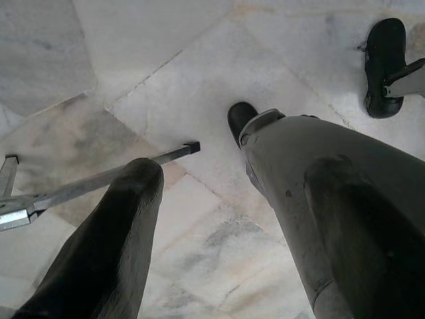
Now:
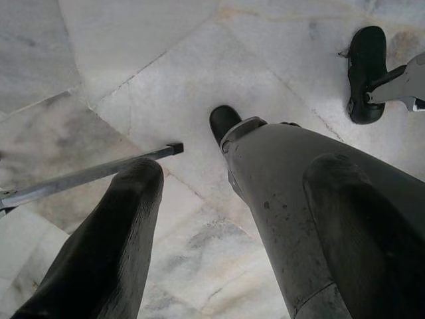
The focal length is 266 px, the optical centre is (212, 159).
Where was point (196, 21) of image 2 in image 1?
[212, 19]
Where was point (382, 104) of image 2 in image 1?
[400, 97]
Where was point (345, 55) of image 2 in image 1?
[364, 48]
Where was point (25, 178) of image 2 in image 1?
[43, 180]
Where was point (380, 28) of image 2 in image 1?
[399, 20]
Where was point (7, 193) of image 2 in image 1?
[37, 196]
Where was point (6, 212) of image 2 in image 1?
[38, 215]
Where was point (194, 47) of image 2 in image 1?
[210, 45]
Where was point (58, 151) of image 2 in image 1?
[76, 153]
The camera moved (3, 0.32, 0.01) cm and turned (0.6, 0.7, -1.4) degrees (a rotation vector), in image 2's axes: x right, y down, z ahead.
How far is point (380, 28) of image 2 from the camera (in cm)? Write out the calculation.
Match in image 1: (399, 20)
Lens distortion: small
Corrected for the turn = (399, 20) rotated by (-0.6, -0.7, 1.4) degrees = (396, 29)
Shift in x = 396 - 380 = 16 px
Pixels from centre = 396 - 212 = 184 px
Depth = (focal length * move right - pixels from centre * move ahead) / shift = (266 * 3 - 184 * 0.01) / 16 = (798 - 1.84) / 16 = 796.16 / 16 = 49.8 cm
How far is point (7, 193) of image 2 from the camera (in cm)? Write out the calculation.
Match in image 1: (37, 196)
Lens distortion: small
Corrected for the turn = (37, 196) rotated by (-0.6, -0.7, 1.4) degrees = (31, 195)
Shift in x = 31 - 7 = 24 px
Pixels from centre = 31 - 212 = -181 px
Depth = (focal length * move right - pixels from centre * move ahead) / shift = (266 * 3 - (-181) * 0.01) / 24 = (798 - (-1.81)) / 24 = 799.81 / 24 = 33.3 cm
